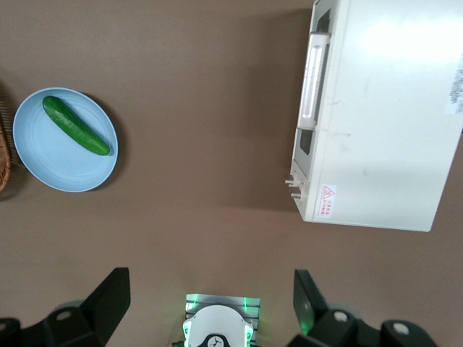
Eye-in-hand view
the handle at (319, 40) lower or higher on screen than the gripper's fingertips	higher
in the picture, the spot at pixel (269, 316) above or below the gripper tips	below
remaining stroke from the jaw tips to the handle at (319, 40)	25.4 cm
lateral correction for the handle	right
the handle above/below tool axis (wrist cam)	20.6 cm up
